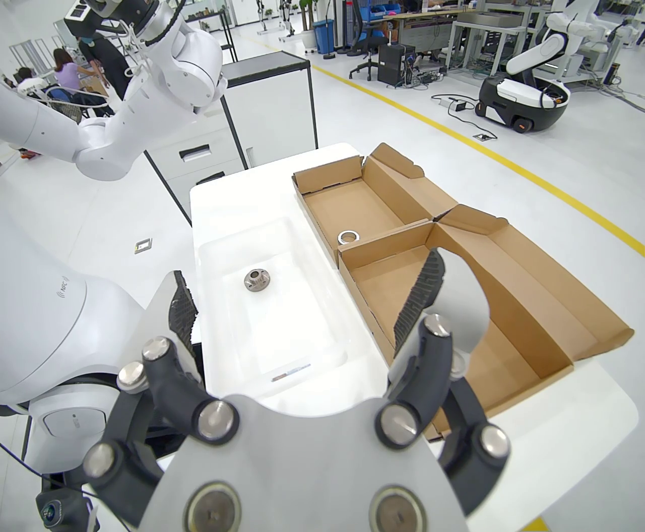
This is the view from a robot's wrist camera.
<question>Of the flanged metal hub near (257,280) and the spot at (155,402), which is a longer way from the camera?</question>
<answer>the flanged metal hub near (257,280)</answer>
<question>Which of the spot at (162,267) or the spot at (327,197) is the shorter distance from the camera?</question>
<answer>the spot at (327,197)</answer>
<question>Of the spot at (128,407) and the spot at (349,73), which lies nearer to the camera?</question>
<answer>the spot at (128,407)</answer>
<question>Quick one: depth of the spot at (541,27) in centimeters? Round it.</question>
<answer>235 cm</answer>
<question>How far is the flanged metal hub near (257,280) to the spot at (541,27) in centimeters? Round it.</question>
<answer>421 cm</answer>
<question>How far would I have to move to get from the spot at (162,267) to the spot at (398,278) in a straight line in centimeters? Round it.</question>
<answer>151 cm</answer>
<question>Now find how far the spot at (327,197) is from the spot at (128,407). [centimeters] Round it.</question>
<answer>67 cm</answer>
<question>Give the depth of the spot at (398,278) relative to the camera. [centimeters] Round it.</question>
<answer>49 cm</answer>
